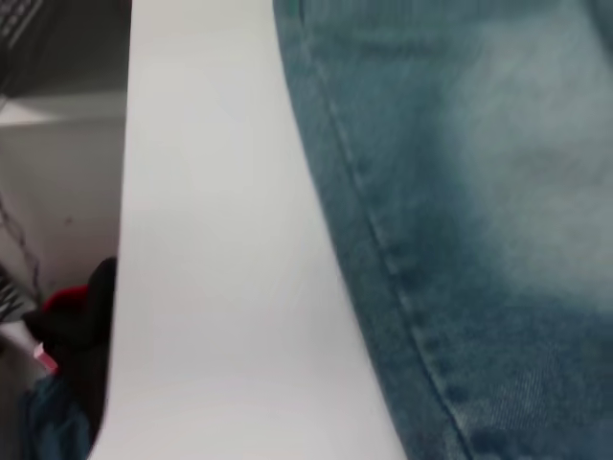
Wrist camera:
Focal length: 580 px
How far would I have to move to get from the stitched hem at (383,249) to pixel (343,326) in a straight line, in meters? Return JSON.
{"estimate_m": 0.042}

Not the pixel distance, the real one: how far is pixel (11,347) from pixel (244,140), in meters? Return JSON.
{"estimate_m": 0.440}

How far away from the viewer does pixel (50,131) sit, in meters? Return JSON.
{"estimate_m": 0.629}

between the stitched hem at (383,249) and pixel (11,347) which is further from camera
Return JSON.
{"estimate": "pixel (11,347)"}

Find the distance between pixel (333,392) and the camera. Report lengths in meters. Return JSON.
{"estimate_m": 0.230}

How far from pixel (50,131) is pixel (327,224), in meters? Return JSON.
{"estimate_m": 0.469}

Pixel (343,326) — depth, in meters? Return JSON.
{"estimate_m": 0.245}

Is the gap between the camera and pixel (296,129) smaller than 0.2 m? Return JSON.
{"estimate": false}

